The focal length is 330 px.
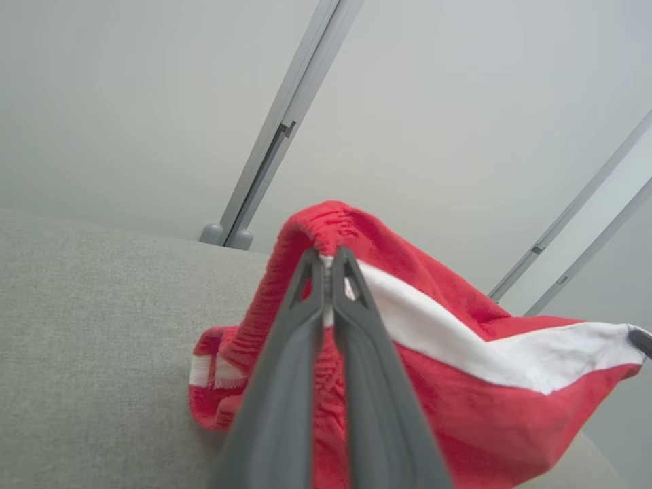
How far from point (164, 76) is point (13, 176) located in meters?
0.30

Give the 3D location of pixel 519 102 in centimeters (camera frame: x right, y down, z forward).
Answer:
(50.6, -37.0, 82.5)

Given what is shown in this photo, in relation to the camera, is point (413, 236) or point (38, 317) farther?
point (413, 236)

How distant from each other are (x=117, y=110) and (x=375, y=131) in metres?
0.49

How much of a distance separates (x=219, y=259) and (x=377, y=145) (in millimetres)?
488

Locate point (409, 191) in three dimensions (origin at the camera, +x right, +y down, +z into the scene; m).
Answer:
(0.223, -0.143, 0.867)

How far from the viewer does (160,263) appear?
0.35 m

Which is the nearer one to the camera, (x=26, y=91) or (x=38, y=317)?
(x=38, y=317)

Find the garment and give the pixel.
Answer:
[479, 401]

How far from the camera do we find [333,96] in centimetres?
64.8

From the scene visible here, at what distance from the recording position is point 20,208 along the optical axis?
1.838ft

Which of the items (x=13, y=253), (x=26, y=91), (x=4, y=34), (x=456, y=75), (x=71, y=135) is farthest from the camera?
(x=456, y=75)

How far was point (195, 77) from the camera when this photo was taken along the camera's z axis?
1.786 feet

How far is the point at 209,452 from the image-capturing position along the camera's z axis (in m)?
0.22

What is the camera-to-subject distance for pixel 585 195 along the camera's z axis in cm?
115.2

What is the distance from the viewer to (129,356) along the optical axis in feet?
0.81

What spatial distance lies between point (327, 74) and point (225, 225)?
37.4cm

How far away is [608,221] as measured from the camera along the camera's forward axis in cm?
107.8
